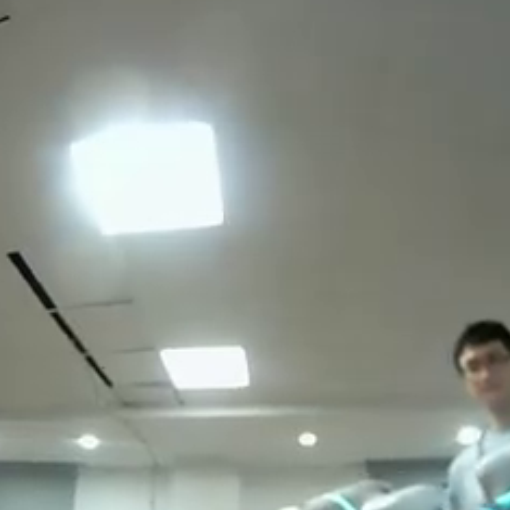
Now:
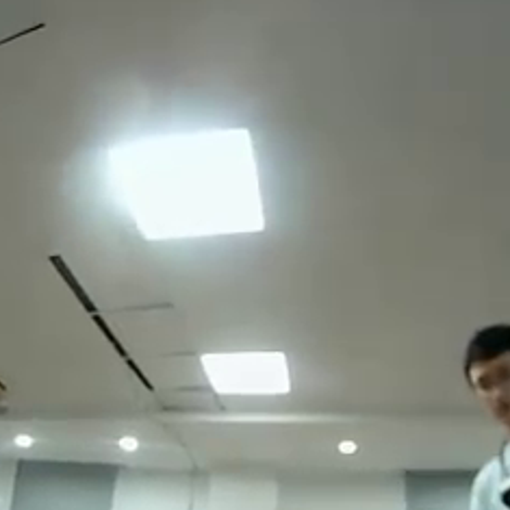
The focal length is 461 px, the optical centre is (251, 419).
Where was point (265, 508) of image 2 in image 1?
[228, 503]
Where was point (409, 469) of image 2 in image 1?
[369, 460]
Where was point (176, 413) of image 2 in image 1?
[135, 409]
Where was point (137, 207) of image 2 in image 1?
[97, 202]
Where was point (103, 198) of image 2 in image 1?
[64, 194]
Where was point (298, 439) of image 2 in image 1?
[258, 432]
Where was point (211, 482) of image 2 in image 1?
[173, 478]
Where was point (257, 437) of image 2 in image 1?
[217, 431]
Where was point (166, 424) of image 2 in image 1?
[125, 420]
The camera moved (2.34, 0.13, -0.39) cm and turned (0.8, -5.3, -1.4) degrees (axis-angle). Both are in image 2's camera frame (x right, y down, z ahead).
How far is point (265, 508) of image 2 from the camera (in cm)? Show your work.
In image 1: (228, 503)
Lens distortion: small
With the camera's turn undone = (228, 503) rotated by (-0.8, 5.3, 1.4) degrees = (269, 510)
Disparity in x = 269 - 265 = 4 px, too small to triangulate
Estimated depth ≈ 488.8 cm
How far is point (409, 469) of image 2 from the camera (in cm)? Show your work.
In image 1: (369, 460)
Lens distortion: too large to triangulate
Estimated depth ≈ 496.7 cm
